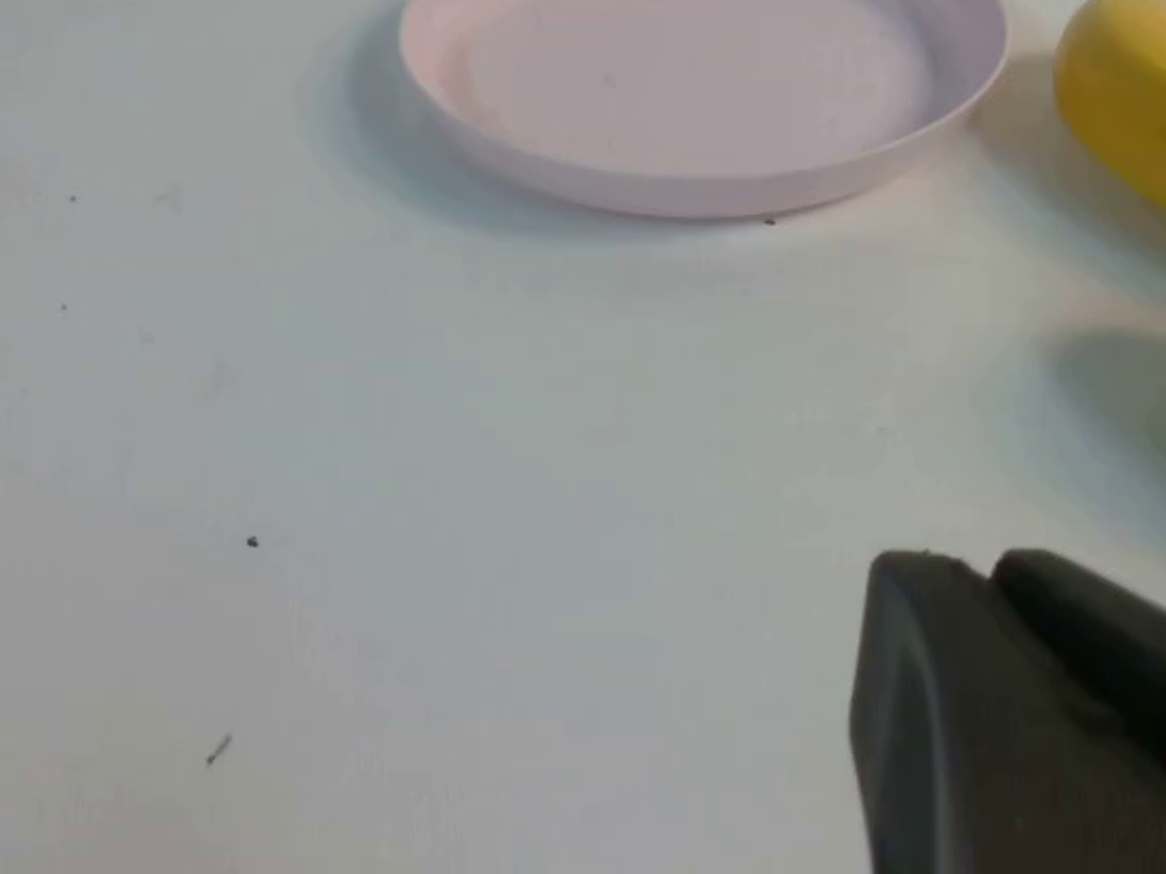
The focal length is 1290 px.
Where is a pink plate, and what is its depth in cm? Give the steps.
Pixel: (690, 56)
Edge pixels: (404, 55), (1003, 55)
Span in the image = 1003 - 404 = 599 px
Actual span: about 17.9 cm
Depth = focal length * actual span / span in the image = 1290 * 17.9 / 599 = 38.5 cm
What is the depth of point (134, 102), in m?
0.433
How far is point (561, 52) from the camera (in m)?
0.429
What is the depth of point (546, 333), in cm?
33.2
